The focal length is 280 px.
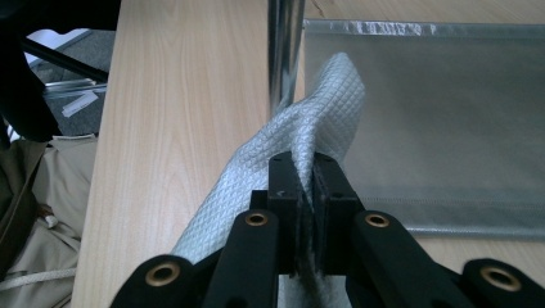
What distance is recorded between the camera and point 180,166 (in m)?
0.239

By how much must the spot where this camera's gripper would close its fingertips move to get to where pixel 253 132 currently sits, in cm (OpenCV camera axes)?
(-2.6, -2.6, 14.5)

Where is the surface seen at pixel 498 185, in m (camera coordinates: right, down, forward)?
(0.184, 0.026, 0.225)

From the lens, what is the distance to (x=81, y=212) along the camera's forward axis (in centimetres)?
31.0

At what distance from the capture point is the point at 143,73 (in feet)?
1.002

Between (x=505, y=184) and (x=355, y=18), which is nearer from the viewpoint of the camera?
(x=505, y=184)

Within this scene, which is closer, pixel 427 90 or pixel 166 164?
pixel 166 164

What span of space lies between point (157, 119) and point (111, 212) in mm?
95

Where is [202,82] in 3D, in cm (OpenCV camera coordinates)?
(-7.4, -7.6, 29.6)

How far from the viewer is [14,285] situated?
26.2 centimetres

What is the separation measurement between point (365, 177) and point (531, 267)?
122mm

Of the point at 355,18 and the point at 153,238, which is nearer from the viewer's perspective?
the point at 153,238

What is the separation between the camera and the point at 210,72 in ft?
1.004

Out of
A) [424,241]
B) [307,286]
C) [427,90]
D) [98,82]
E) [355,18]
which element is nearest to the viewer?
[307,286]

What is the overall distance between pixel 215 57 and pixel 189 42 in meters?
0.043

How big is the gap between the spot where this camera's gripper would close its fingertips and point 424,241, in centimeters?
14.6

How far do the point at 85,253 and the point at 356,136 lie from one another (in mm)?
235

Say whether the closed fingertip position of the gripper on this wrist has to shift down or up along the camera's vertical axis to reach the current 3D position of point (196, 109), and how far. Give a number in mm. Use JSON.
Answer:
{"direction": "up", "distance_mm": 50}

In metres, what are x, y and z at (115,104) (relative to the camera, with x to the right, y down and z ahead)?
(-0.158, -0.050, 0.279)

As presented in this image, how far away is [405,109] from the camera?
0.896 feet

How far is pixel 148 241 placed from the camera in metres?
0.202

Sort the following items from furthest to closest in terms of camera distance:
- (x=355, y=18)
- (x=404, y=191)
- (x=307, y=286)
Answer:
(x=355, y=18) → (x=404, y=191) → (x=307, y=286)

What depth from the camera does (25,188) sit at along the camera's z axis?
0.294 metres

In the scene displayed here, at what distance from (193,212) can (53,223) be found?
20.2 centimetres

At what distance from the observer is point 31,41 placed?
101.6cm

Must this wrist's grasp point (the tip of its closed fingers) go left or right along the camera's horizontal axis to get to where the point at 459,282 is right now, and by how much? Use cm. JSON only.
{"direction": "right", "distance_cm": 2.8}

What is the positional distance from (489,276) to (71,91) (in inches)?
57.05
